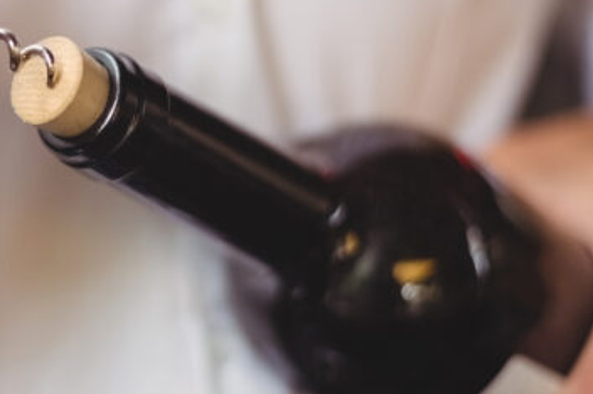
Hey, how wide's the bottle neck at (203, 170)?

26 millimetres.

gripper aperture needed for the wooden cork at (66, 91)?
[a] 24 millimetres
[b] 7 millimetres
[c] 46 millimetres
[d] 13 millimetres

[a]

